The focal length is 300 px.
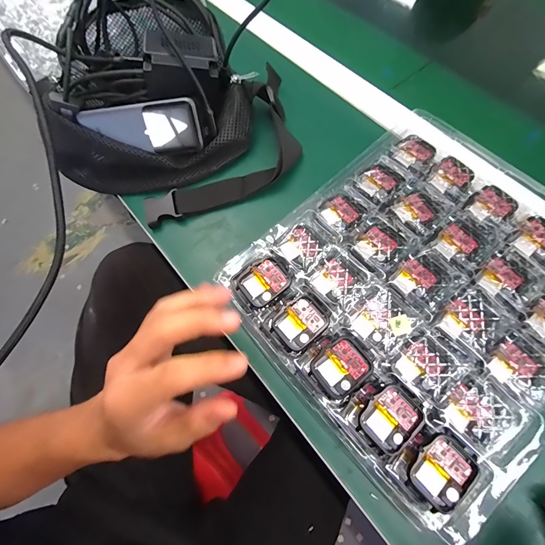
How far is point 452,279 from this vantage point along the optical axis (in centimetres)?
25.8

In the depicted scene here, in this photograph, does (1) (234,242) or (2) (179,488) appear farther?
(2) (179,488)

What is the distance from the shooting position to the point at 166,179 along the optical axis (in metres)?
0.348

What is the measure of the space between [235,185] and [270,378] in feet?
0.709

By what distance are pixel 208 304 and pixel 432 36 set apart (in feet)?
3.911

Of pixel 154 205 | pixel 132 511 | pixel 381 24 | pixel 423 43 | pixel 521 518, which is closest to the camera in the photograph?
pixel 521 518

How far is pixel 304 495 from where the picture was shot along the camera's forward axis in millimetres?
386

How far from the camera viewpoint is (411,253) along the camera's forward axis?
272mm

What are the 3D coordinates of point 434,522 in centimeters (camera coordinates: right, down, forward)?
(11.5, 17.8, 21.0)

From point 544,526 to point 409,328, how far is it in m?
0.171

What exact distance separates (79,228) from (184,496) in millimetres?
1137

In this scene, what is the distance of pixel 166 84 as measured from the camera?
33.1 cm

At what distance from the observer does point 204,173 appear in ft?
1.150

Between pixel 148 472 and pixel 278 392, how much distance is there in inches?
10.52

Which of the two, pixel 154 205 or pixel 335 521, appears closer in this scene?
pixel 154 205

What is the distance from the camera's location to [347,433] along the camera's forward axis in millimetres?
233

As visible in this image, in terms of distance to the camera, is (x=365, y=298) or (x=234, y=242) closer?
(x=365, y=298)

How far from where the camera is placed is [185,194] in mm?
342

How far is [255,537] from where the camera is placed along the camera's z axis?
0.351 m

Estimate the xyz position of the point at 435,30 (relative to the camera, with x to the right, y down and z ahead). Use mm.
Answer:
(505, -750, 915)

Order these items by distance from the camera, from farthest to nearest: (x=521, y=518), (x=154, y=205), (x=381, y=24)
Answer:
1. (x=381, y=24)
2. (x=154, y=205)
3. (x=521, y=518)

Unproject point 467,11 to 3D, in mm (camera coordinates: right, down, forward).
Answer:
(560, -749, 848)

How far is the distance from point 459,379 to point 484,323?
0.164 feet
